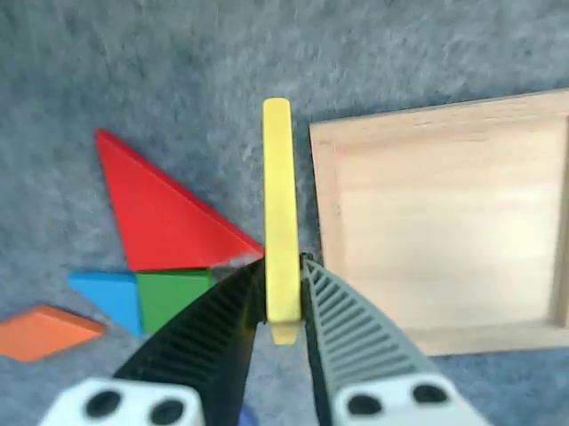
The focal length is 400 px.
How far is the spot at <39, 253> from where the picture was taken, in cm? around 20.1 centimetres
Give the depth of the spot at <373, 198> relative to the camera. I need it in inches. around 7.0 inches
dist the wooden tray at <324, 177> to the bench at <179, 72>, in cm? around 7.6 centimetres
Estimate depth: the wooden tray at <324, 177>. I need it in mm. around 172 millimetres
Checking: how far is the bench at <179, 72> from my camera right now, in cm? around 17.0 centimetres
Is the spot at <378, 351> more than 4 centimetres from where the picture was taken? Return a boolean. true
